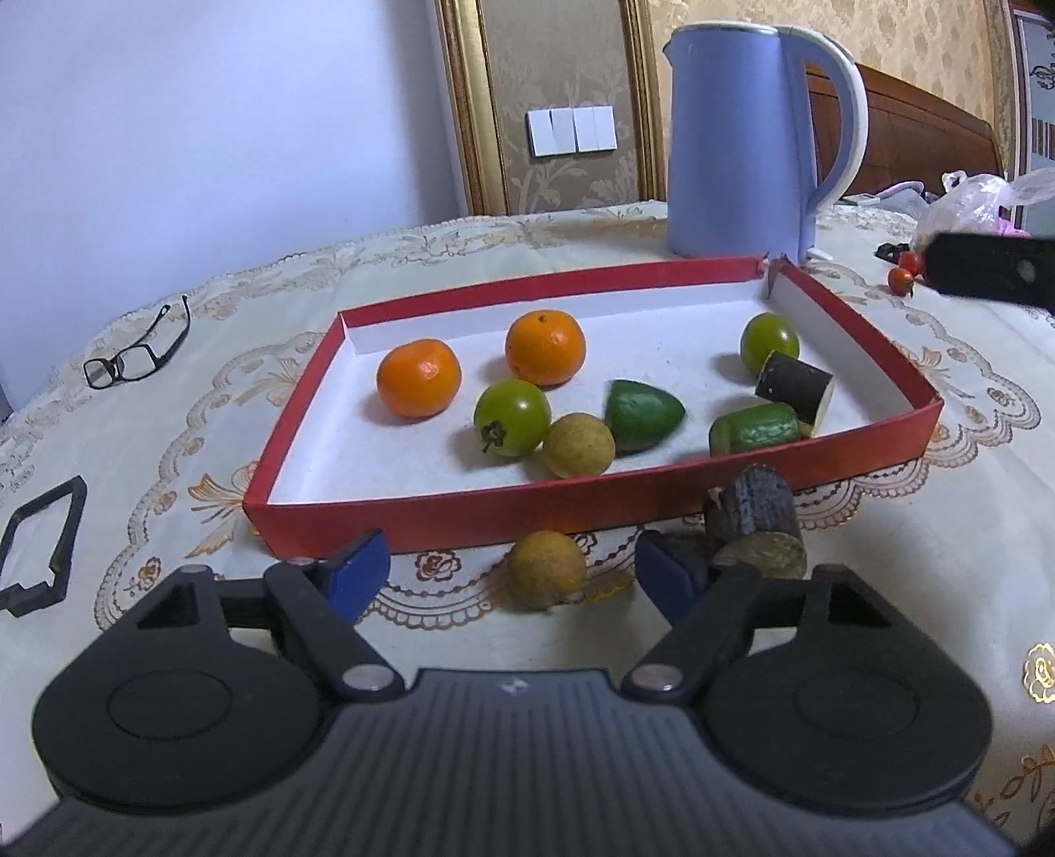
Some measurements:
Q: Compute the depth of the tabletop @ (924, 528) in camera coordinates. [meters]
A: The tabletop @ (924, 528) sits about 0.151 m away.
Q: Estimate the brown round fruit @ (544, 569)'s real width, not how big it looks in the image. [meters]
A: It's about 0.028 m across.
